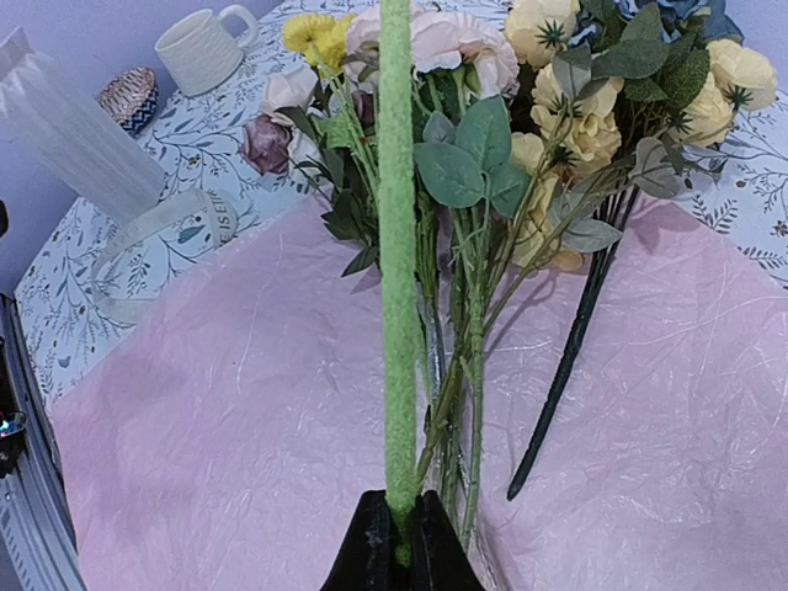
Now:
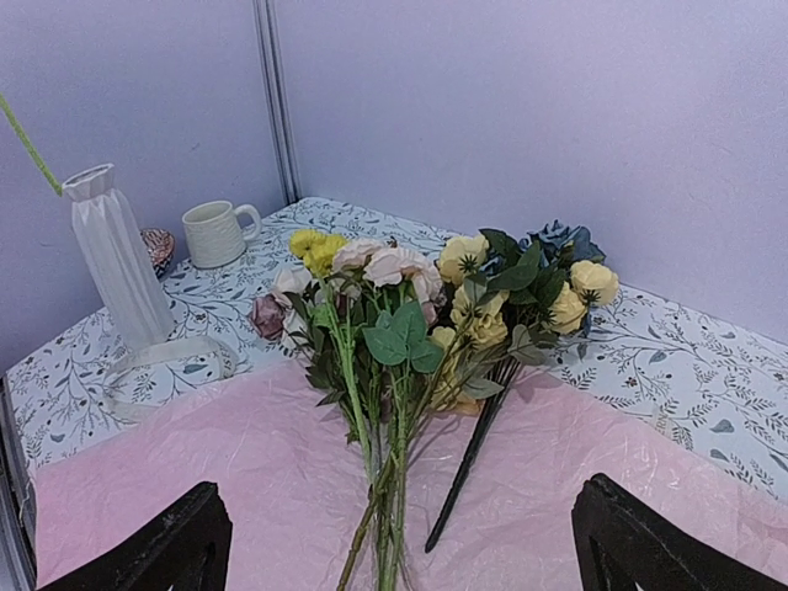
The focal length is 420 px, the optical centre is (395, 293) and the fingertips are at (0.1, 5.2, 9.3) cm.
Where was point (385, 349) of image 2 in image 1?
[450, 179]
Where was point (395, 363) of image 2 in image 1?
[466, 206]
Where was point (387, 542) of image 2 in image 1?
[454, 492]
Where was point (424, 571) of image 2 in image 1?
[504, 527]
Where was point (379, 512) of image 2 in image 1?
[442, 452]
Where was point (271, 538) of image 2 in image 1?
[300, 482]
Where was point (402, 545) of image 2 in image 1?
[475, 493]
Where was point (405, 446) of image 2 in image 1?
[480, 342]
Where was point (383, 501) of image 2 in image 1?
[447, 435]
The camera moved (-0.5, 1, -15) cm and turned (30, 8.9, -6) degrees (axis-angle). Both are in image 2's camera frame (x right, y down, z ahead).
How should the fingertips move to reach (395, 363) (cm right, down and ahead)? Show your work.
Match in image 1: (466, 206)
Lens distortion: small
Corrected for the turn = (466, 206) rotated by (-30, -8.9, 6) degrees = (397, 436)
Parallax in y = 436 - 363 = 73 px
Pixels from centre = 436 - 293 = 143 px
Depth = (focal length × move down - pixels from centre × move ahead) / parallax = (420 × 1 - 143 × (-15)) / 73 = (420 - (-2145)) / 73 = 2565 / 73 = 35.1 cm
Right of the camera ≈ 0.0 cm
Down from the camera ≈ 6.0 cm
From the fingertips = (right, down, depth) - fingertips = (0.0, 6.0, 35.1) - (0.1, 5.2, 9.3) = (-0.1, 0.8, 25.8) cm
Would the fingertips close on that exact spot? no
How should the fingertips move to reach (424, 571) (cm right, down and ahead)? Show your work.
Match in image 1: (504, 527)
Lens distortion: noticeable, but triangulation still works here
Corrected for the turn = (504, 527) rotated by (-30, -8.9, 6) degrees = (428, 991)
Parallax in y = 991 - 571 = 420 px
Pixels from centre = 991 - 293 = 698 px
Depth = (focal length × move down - pixels from centre × move ahead) / parallax = (420 × 1 - 698 × (-15)) / 420 = (420 - (-10470)) / 420 = 10890 / 420 = 25.9 cm
Right of the camera ≈ 2.1 cm
Down from the camera ≈ 20.3 cm
From the fingertips = (right, down, depth) - fingertips = (2.1, 20.3, 25.9) - (0.1, 5.2, 9.3) = (2.0, 15.1, 16.6) cm
Would the fingertips close on that exact spot? no
